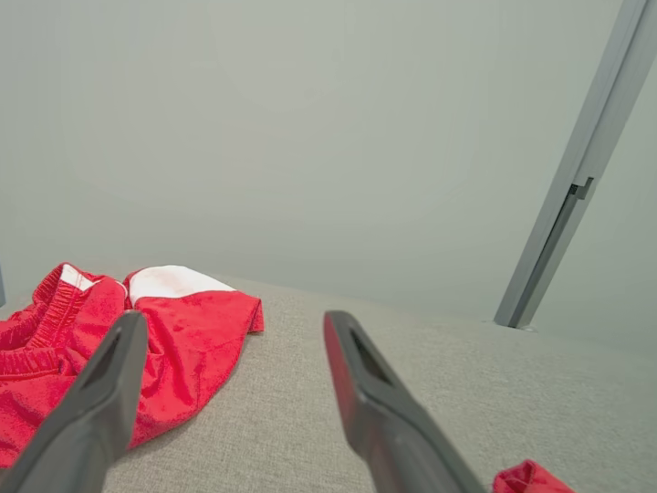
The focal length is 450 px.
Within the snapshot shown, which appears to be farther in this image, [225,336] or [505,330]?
[505,330]

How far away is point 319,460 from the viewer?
0.869 ft

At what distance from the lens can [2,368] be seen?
0.229 metres

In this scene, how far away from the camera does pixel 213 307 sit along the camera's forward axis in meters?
0.361

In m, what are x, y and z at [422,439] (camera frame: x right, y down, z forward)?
(0.015, 0.030, 0.071)

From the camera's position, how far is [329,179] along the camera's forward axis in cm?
74.7

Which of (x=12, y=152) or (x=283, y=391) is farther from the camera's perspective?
(x=12, y=152)

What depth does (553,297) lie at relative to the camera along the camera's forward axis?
82.5 cm

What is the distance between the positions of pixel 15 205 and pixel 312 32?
1.996 ft

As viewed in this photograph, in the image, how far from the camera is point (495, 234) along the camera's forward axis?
2.551 feet

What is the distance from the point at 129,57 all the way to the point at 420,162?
479 mm

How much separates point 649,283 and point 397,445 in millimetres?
894

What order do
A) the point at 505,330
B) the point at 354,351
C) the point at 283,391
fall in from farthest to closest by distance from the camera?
the point at 505,330
the point at 283,391
the point at 354,351

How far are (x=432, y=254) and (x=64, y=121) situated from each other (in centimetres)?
65.8

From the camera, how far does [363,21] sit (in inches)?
26.48

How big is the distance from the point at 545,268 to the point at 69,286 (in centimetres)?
73.6

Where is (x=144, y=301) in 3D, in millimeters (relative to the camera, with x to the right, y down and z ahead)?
(-145, 43, 336)

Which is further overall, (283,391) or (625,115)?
(625,115)

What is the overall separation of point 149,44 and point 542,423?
69.6cm

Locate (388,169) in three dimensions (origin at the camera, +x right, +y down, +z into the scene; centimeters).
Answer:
(9.0, -11.9, 74.2)

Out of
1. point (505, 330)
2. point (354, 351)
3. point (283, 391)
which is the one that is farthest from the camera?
point (505, 330)

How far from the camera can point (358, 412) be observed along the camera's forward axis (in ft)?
0.263

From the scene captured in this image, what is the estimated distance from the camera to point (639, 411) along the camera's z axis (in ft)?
1.286
